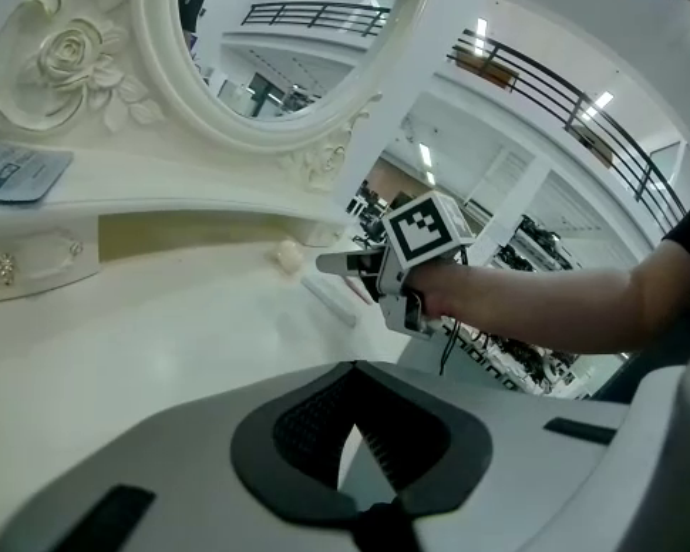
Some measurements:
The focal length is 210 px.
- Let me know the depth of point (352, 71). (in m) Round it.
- approximately 0.39 meters
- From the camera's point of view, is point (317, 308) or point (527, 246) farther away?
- point (527, 246)
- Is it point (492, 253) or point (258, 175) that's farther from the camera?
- point (492, 253)
